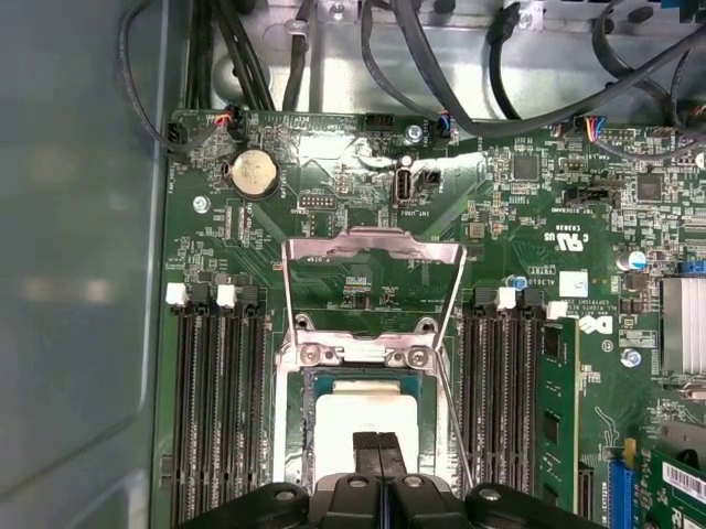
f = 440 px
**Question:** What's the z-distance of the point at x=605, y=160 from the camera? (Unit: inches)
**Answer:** 7.9 in

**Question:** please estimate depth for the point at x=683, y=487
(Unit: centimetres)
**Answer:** 15.6 cm

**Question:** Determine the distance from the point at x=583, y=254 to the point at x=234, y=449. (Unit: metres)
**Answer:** 0.178 m

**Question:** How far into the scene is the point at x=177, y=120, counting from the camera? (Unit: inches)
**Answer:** 7.6 in

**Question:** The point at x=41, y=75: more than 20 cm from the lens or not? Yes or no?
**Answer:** No

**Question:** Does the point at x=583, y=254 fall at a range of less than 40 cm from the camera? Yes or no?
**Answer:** Yes

